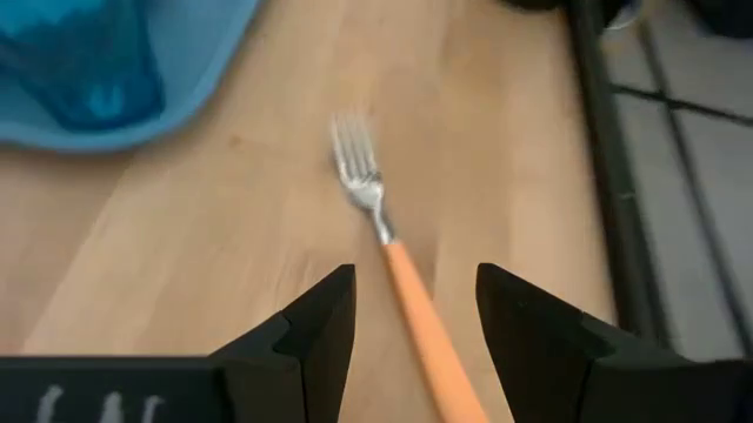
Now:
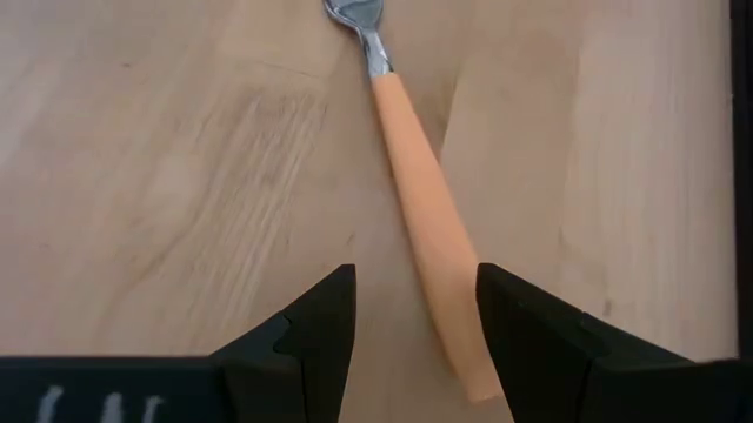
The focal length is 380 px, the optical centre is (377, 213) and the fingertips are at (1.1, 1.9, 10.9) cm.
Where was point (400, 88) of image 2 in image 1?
[404, 254]
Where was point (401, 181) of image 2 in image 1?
[410, 320]
